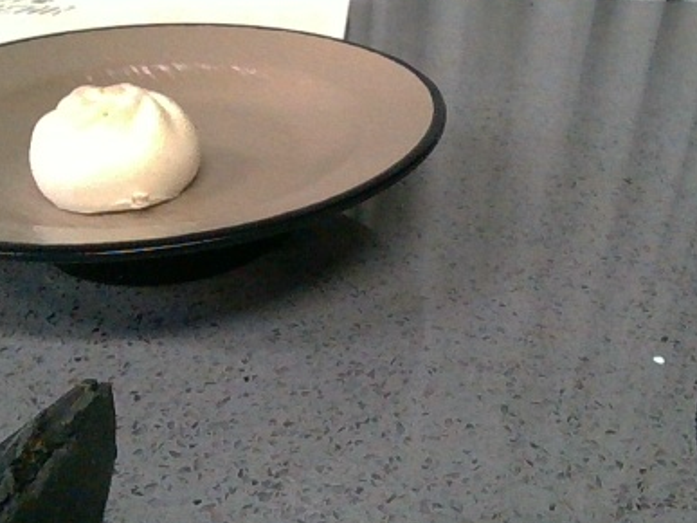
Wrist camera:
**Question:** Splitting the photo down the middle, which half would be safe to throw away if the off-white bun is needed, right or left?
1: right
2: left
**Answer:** 1: right

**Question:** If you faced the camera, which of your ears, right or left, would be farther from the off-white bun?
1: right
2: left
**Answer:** 2: left

